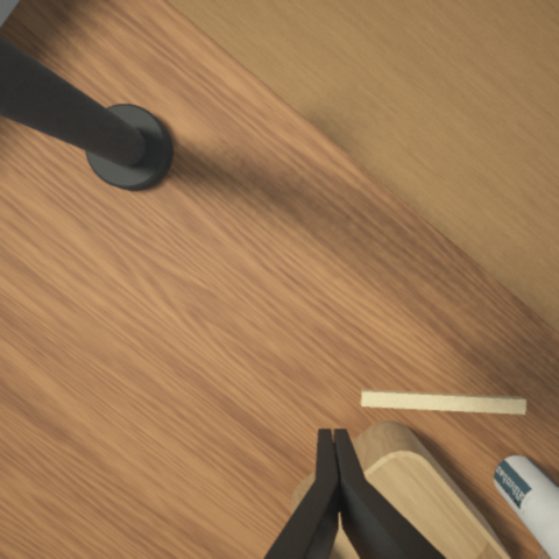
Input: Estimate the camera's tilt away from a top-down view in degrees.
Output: 6
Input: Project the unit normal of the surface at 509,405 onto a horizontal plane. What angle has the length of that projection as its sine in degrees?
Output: 1
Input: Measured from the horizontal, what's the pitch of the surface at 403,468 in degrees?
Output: 0
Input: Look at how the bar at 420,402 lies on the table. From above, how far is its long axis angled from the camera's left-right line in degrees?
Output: 3
